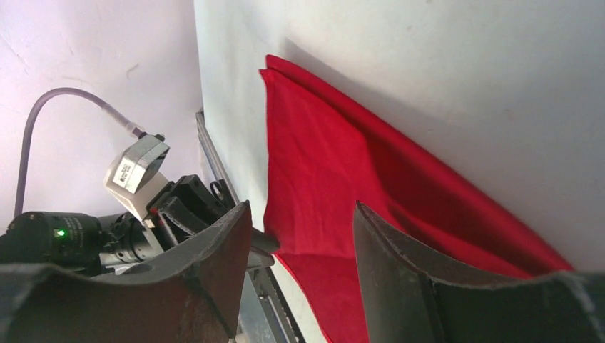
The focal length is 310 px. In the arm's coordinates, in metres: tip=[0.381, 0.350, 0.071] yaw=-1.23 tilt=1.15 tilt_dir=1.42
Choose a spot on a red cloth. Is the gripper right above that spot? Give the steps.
Red cloth: pixel (343, 160)
Spot straight below the gripper: (383, 184)
Error right in the picture ≈ -0.039 m
Error up in the picture ≈ -0.001 m
Picture right, in the arm's axes = (cos(yaw), sin(yaw)) = (cos(-1.23), sin(-1.23)) = (0.334, -0.942)
Picture up, in the arm's axes = (-sin(yaw), cos(yaw)) = (0.942, 0.334)
Move = error right × picture right + error up × picture up = -0.039 × (0.334, -0.942) + (-0.001) × (0.942, 0.334) = (-0.014, 0.036) m
Goal = tip + move = (0.381, 0.350) + (-0.014, 0.036) = (0.367, 0.386) m
Distance to move = √((-0.014)² + 0.036²) = 0.039 m
Lined up (within 0.02 m)? 0.039 ≥ 0.02, so no
